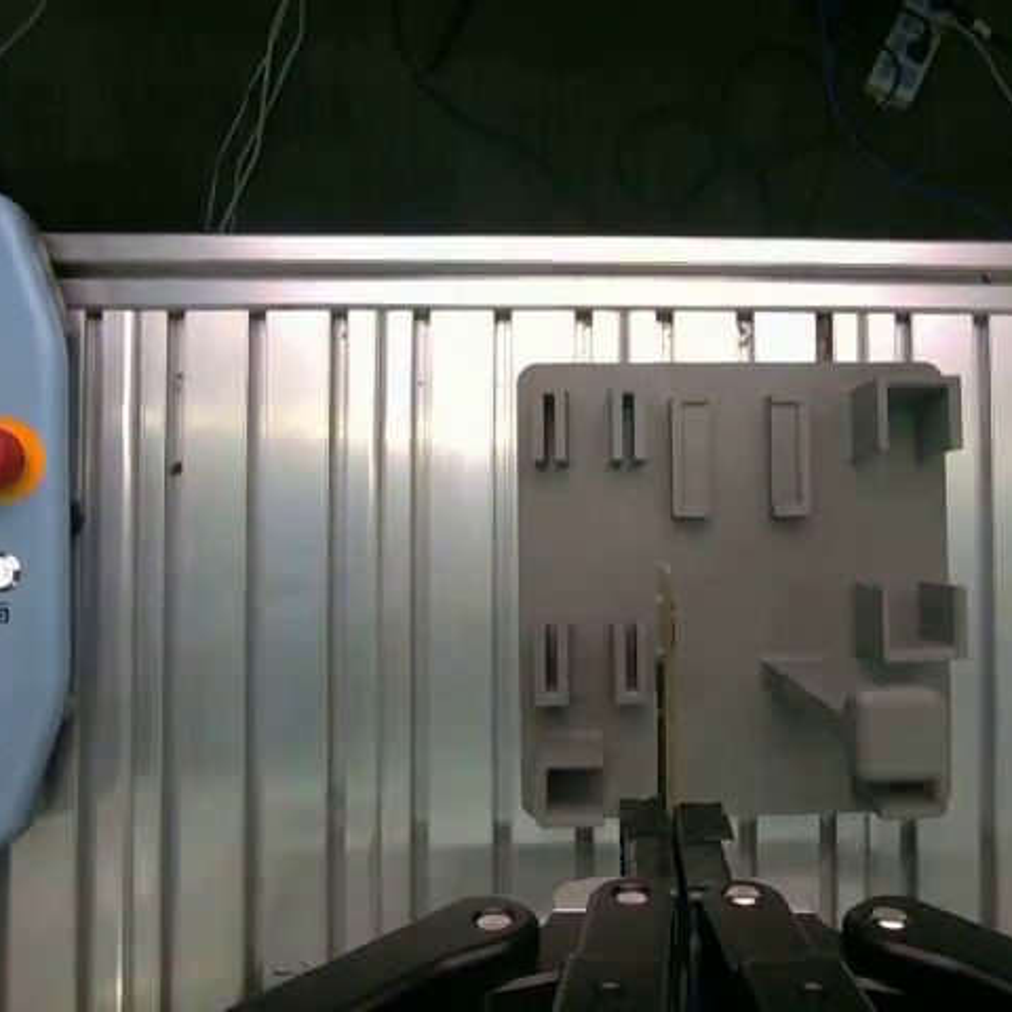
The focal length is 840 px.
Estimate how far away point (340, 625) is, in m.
0.402
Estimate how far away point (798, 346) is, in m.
0.413
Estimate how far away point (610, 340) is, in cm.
41.1
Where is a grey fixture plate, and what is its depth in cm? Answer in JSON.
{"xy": [726, 441], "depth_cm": 40.3}
